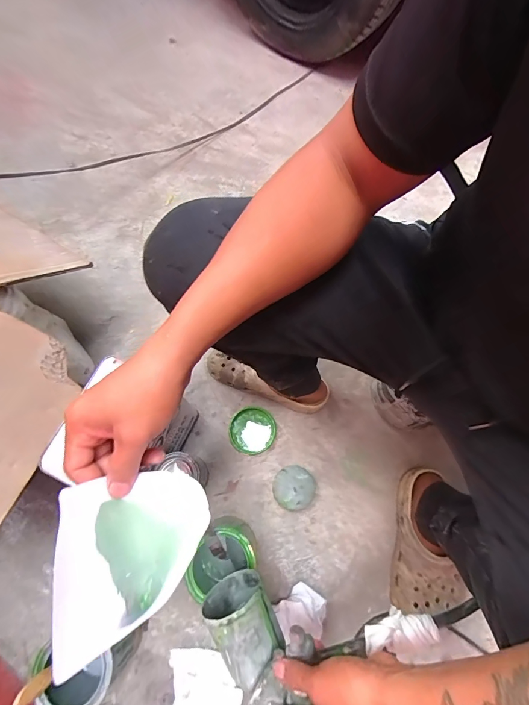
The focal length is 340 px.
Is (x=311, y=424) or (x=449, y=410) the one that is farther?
(x=311, y=424)

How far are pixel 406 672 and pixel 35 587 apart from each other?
0.61 metres

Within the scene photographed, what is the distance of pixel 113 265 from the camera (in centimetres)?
79.9

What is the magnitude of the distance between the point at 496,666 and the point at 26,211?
43.89 inches

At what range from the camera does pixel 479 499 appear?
1.127 feet

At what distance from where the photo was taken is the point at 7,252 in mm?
489

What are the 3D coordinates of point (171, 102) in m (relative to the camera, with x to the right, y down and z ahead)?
(-0.275, -0.739, 1.012)

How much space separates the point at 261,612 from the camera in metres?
0.40

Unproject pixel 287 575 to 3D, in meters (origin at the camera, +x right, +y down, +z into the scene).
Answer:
(0.041, 0.394, 0.606)

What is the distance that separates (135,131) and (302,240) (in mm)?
901

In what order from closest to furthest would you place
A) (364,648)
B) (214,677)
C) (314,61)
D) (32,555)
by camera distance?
(364,648) < (214,677) < (32,555) < (314,61)

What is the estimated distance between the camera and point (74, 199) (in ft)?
2.79

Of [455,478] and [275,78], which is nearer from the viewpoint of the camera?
[455,478]

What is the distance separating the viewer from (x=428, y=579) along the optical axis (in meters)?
0.57

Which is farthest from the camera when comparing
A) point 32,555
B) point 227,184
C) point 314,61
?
point 314,61

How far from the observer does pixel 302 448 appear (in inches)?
26.80

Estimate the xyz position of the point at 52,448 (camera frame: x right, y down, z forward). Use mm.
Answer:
(-266, 120, 429)

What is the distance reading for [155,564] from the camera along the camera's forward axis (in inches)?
11.20

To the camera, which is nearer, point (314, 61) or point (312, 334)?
point (312, 334)

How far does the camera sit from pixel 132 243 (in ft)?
2.70

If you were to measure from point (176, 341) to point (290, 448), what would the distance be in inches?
18.71

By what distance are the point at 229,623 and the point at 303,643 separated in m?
0.08

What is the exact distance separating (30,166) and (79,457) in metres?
0.96
